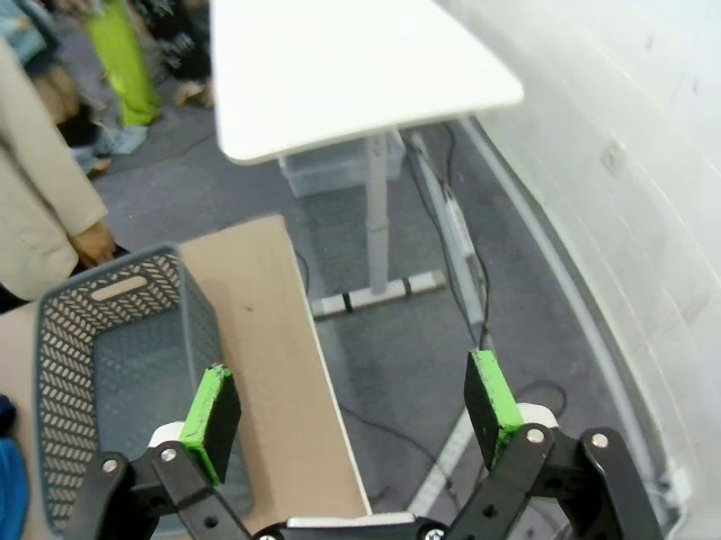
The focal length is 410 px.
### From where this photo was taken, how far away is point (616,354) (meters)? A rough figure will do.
1.21

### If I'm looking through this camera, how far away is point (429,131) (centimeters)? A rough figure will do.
202

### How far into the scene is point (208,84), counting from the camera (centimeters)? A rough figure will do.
211

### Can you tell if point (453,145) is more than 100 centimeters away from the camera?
yes

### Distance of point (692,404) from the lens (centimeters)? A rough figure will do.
85

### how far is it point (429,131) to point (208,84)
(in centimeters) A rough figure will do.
131

